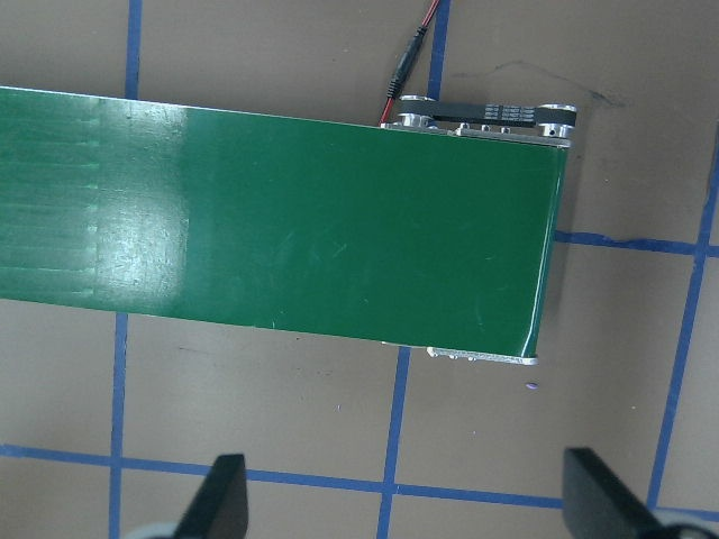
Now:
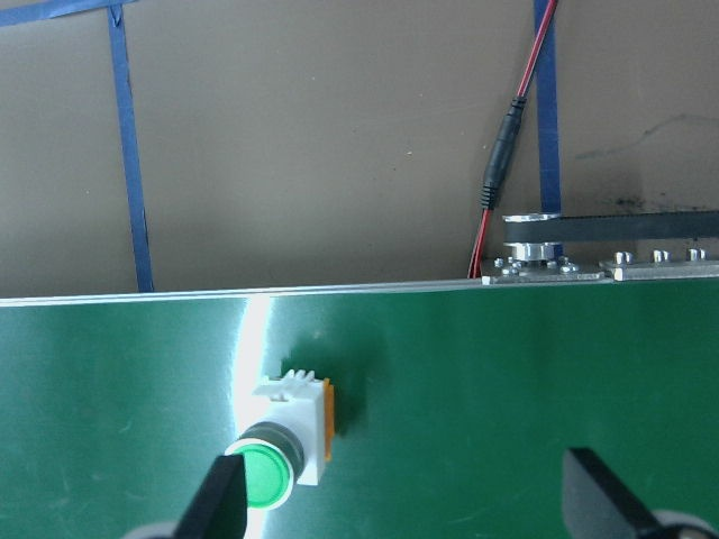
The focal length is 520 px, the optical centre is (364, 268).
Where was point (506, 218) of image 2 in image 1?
[401, 96]
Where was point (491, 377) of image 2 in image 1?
[376, 187]
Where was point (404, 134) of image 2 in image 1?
[344, 36]
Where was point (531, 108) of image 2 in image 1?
[430, 36]
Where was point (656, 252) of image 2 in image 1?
[483, 125]
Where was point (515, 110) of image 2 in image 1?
[419, 34]
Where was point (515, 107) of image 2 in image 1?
[419, 32]
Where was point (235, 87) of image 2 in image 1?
out of view
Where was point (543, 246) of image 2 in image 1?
[421, 117]
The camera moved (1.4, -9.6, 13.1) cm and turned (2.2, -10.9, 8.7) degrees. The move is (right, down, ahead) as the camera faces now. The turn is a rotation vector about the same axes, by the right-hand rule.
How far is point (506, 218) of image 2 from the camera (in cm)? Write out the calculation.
In image 1: (401, 96)
Lens distortion: small
With the camera's turn undone = (401, 96) rotated by (-2.2, 10.9, -8.7) degrees = (476, 102)
Parallax in y = 102 − 218 = -116 px
Pixels from centre = 102 − 268 = -166 px
Depth = (focal length × move down − pixels from centre × move ahead) / parallax = (520 × (-9.6) − (-166) × 13.1) / (-116) = (-4992 − (-2174.6)) / (-116) = -2817.4 / (-116) = 24.3 cm
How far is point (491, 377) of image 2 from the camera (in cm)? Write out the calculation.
In image 1: (376, 187)
Lens distortion: small
With the camera's turn undone = (376, 187) rotated by (-2.2, 10.9, -8.7) degrees = (465, 197)
Parallax in y = 197 − 377 = -180 px
Pixels from centre = 197 − 268 = -71 px
Depth = (focal length × move down − pixels from centre × move ahead) / parallax = (520 × (-9.6) − (-71) × 13.1) / (-180) = (-4992 − (-930.1)) / (-180) = -4061.9 / (-180) = 22.6 cm
